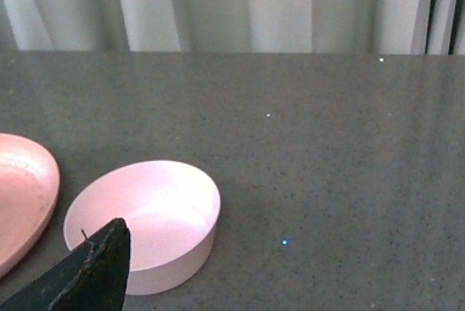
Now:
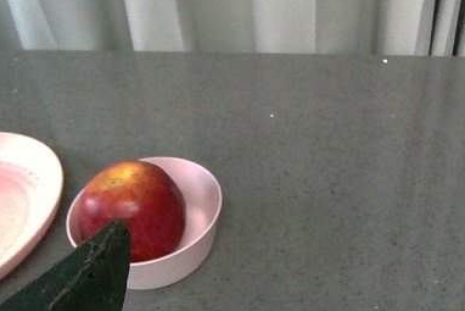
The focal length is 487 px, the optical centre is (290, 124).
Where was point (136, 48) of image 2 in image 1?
[133, 48]
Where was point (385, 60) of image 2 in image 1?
[381, 59]
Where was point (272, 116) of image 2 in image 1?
[268, 115]
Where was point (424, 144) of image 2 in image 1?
[420, 142]
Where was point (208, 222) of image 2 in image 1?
[207, 226]
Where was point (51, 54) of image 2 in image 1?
[48, 54]
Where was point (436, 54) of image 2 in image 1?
[432, 52]
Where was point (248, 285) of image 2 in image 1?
[245, 285]
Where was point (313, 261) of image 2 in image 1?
[310, 260]
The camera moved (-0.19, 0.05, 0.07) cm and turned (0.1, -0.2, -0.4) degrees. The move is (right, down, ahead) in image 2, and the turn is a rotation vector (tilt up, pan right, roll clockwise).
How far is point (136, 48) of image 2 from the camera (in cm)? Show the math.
Same point in image 1: (133, 48)
Lens distortion: small
Corrected for the turn = (133, 48) rotated by (-0.1, 0.2, 0.4) degrees = (135, 48)
Parallax in x = 135 - 136 = -1 px, too small to triangulate
Depth by eye ≈ 73.6 cm
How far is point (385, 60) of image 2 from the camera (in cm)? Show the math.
Same point in image 1: (381, 59)
Lens distortion: small
Corrected for the turn = (381, 59) rotated by (-0.1, 0.2, 0.4) degrees = (383, 60)
Parallax in x = 383 - 385 = -2 px, too small to triangulate
Depth by eye ≈ 71.4 cm
